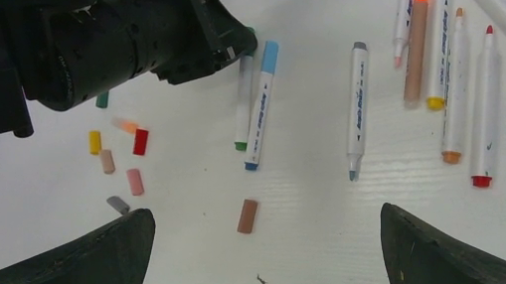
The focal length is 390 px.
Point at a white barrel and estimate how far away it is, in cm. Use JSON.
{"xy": [488, 79], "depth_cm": 26.3}
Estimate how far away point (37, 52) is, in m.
0.203
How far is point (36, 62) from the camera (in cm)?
20.5
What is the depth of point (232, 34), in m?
0.348
